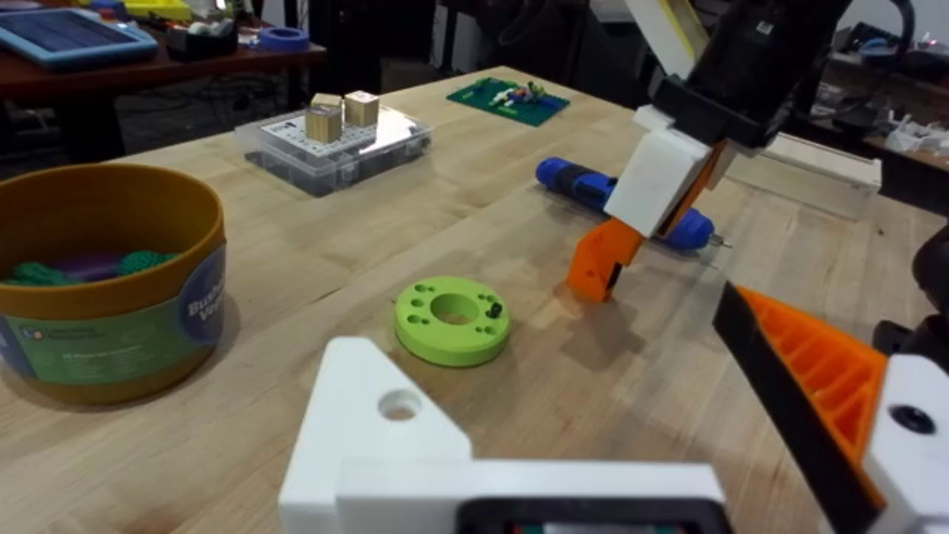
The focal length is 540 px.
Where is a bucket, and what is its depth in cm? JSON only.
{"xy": [104, 298], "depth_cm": 27.3}
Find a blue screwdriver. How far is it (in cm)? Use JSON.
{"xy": [576, 181], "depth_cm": 60.4}
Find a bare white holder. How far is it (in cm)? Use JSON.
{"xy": [378, 432], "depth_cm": 10.1}
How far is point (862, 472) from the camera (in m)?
0.10
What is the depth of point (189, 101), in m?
2.61
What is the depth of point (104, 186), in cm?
36.4
